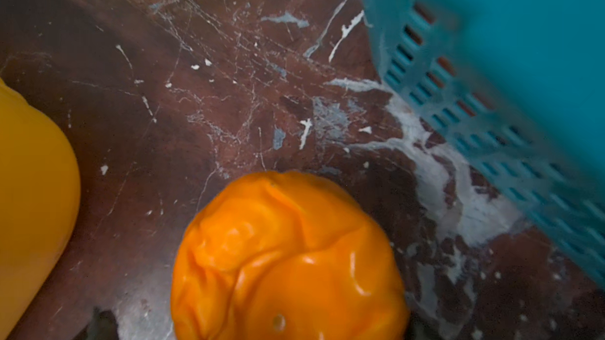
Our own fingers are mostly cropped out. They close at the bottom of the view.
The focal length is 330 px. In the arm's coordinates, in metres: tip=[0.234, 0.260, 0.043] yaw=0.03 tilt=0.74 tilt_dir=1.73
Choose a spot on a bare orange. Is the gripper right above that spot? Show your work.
Bare orange: pixel (288, 289)
Spot straight below the gripper: (256, 327)
Error right in the image ≈ 0.010 m
Error up in the image ≈ 0.012 m
Image right, in the arm's axes = (cos(yaw), sin(yaw)) = (cos(0.03), sin(0.03)) = (1.000, 0.030)
Image up, in the arm's axes = (-sin(yaw), cos(yaw)) = (-0.030, 1.000)
Move = error right × image right + error up × image up = 0.010 × (1.000, 0.030) + 0.012 × (-0.030, 1.000) = (0.010, 0.012) m
Goal = tip + move = (0.234, 0.260) + (0.010, 0.012) = (0.244, 0.272) m
Distance to move = √(0.010² + 0.012²) = 0.016 m
Lined up (within 0.02 m)? 0.016 < 0.02, so yes
